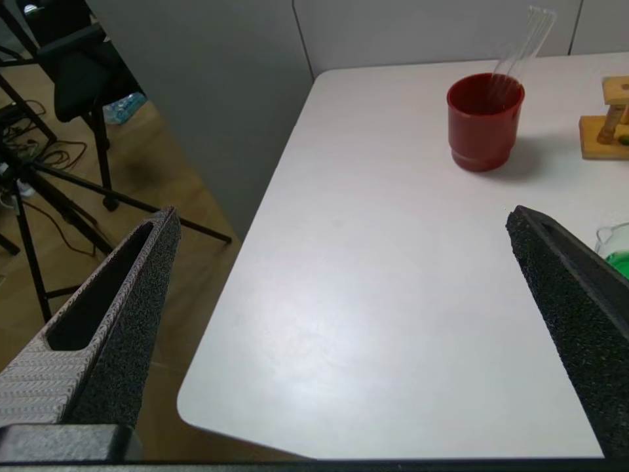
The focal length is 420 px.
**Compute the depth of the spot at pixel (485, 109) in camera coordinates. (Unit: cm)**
52.2 centimetres

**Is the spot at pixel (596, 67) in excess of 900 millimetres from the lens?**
no

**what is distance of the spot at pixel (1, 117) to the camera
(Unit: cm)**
252.3 centimetres

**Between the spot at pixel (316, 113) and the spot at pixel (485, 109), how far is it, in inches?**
10.1 inches

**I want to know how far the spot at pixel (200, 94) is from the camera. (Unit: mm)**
897 millimetres

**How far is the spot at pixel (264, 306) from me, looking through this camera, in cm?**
47.9 centimetres

